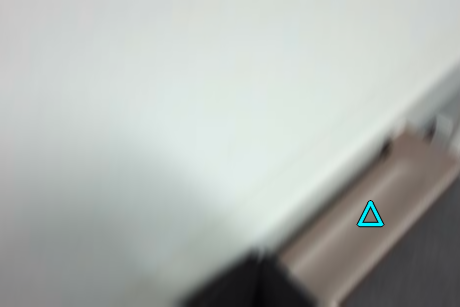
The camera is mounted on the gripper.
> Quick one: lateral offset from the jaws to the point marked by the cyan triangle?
right: 36 millimetres
